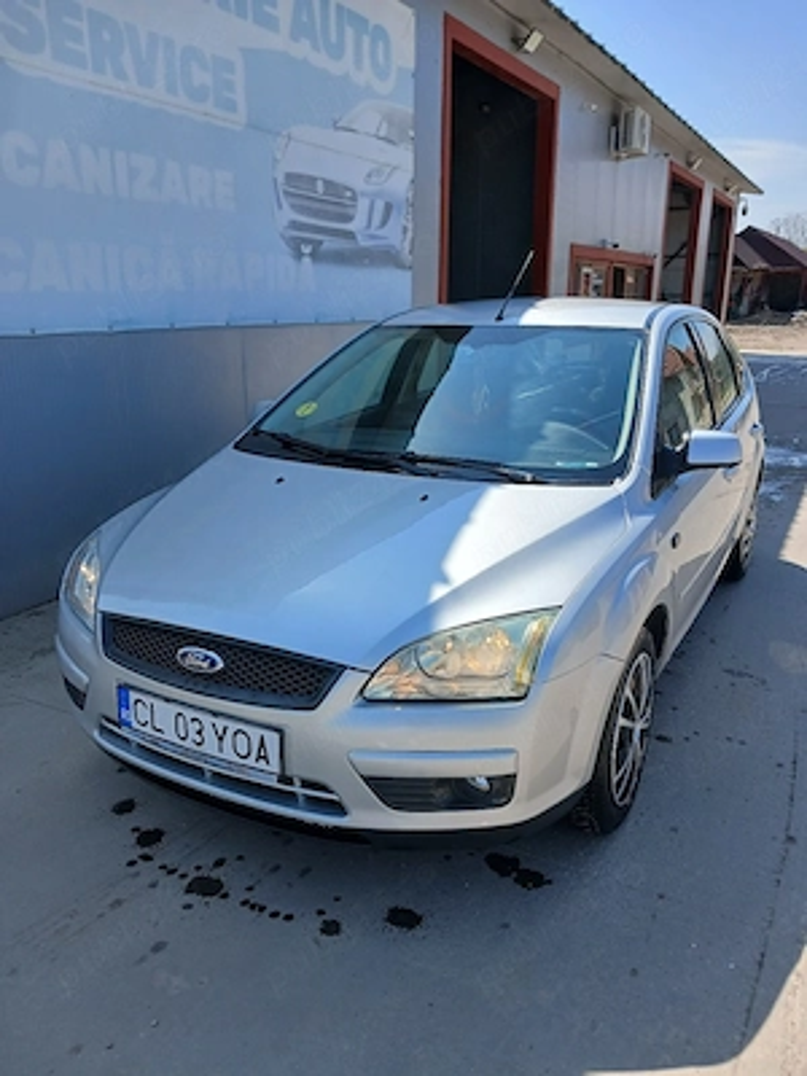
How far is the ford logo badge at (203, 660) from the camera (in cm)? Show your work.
Edge pixels: (175, 654), (223, 668)
Actual span ≈ 12.0 cm
Span in pixels = √((223 − 175)² + (668 − 654)²) = 50 px
Focal length ≈ 840 px
Distance from the camera = focal length × actual span ÷ span in pixels = 840 × 12.0 ÷ 50 = 201.6 cm
